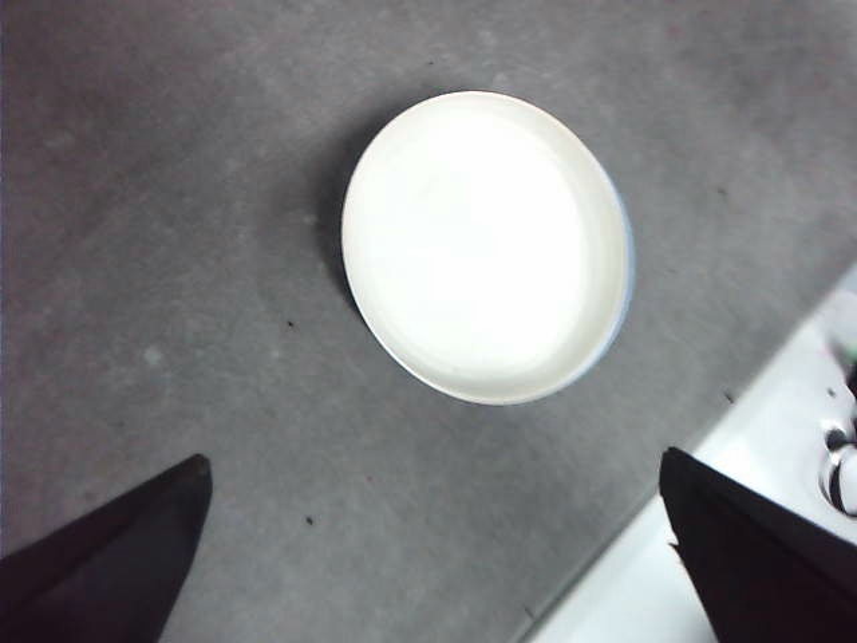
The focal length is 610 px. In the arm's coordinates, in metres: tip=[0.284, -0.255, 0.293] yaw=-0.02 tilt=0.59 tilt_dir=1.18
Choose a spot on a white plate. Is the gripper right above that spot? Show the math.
White plate: at (486, 237)
Spot straight below the gripper: (340, 449)
Gap right in the image ≈ 0.095 m
Gap up in the image ≈ 0.141 m
Image right, in the arm's axes = (cos(yaw), sin(yaw)) = (cos(-0.02), sin(-0.02)) = (1.000, -0.020)
Image up, in the arm's axes = (-sin(yaw), cos(yaw)) = (0.020, 1.000)
Move = gap right × image right + gap up × image up = 0.095 × (1.000, -0.020) + 0.141 × (0.020, 1.000) = (0.098, 0.139) m
Target = tip + move = (0.284, -0.255) + (0.098, 0.139) = (0.382, -0.116) m
Length of the move = √(0.098² + 0.139²) = 0.170 m
Lined up (within 0.02 m)? 0.170 ≥ 0.02, so no
